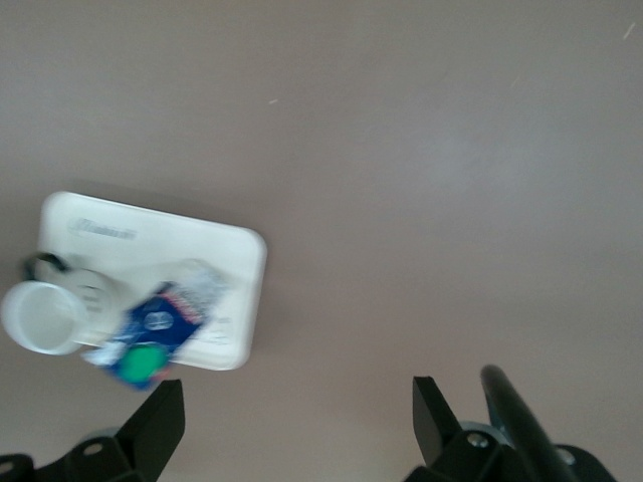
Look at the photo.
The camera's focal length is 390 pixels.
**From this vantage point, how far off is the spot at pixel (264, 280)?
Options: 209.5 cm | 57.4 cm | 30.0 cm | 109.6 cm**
57.4 cm

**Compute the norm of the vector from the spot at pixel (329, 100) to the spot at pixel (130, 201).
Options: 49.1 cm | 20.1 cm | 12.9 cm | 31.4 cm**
31.4 cm

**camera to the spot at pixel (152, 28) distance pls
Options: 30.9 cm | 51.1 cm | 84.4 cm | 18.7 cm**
51.1 cm

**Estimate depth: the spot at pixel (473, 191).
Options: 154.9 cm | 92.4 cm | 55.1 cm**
55.1 cm

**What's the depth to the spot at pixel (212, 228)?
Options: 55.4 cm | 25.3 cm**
55.4 cm

